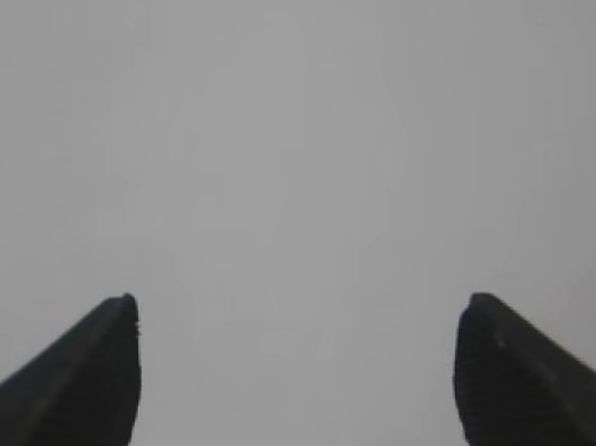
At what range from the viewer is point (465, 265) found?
480 millimetres

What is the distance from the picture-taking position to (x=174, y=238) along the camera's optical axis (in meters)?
0.485

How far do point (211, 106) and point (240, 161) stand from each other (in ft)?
0.159

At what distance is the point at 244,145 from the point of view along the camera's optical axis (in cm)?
47.6

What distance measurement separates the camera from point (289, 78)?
470 millimetres

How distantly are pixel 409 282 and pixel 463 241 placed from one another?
52 mm

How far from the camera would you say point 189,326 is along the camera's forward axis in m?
0.490

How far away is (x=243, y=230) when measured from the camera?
48.2 cm

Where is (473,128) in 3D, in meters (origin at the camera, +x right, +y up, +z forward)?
(0.133, 0.072, 0.466)

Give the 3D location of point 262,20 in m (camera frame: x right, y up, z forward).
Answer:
(-0.028, 0.156, 0.467)

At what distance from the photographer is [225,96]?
0.473m

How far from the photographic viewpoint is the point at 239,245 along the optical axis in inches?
19.04

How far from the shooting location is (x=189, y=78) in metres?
0.473

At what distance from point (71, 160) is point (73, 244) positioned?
66 millimetres

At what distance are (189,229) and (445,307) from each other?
209 millimetres

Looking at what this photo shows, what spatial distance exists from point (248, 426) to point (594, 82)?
1.228 feet

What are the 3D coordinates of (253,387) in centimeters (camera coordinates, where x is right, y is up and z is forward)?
(-3.5, -13.0, 49.9)

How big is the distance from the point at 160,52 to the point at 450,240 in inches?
10.54
